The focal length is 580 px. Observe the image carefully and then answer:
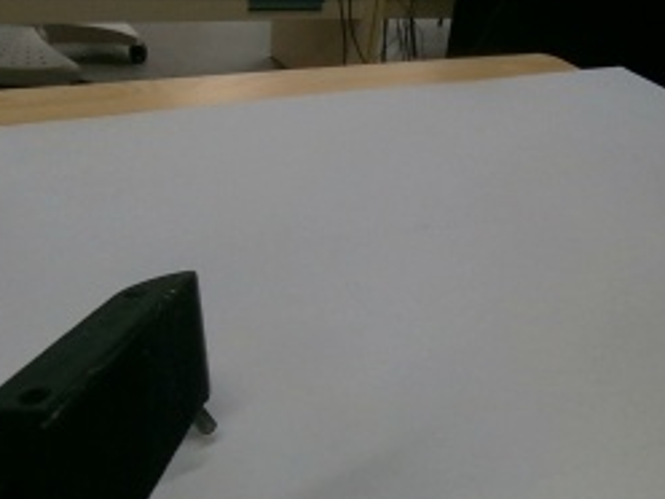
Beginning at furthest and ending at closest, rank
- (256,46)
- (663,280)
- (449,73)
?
(256,46) → (449,73) → (663,280)

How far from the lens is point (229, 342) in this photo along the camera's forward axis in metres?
0.24

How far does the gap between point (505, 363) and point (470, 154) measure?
0.20m

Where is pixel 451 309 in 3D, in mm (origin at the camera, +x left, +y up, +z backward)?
(-57, -29, -271)

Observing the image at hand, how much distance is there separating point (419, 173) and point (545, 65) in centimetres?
37.4

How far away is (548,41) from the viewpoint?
1307mm

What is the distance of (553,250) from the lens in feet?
1.05

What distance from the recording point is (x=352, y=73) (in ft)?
1.80

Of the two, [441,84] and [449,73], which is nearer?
[441,84]

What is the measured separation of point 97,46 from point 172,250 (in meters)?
1.87

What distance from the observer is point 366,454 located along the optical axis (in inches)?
8.04

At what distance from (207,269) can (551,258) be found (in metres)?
0.18

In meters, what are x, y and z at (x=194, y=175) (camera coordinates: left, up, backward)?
(0.077, 0.041, -0.341)

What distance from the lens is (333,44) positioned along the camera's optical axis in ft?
5.75

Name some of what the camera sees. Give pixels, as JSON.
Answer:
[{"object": "metal plug prong", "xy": [205, 419]}]

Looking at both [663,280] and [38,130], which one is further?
[38,130]

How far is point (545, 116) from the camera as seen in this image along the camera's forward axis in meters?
0.48

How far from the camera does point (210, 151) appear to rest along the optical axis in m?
0.36
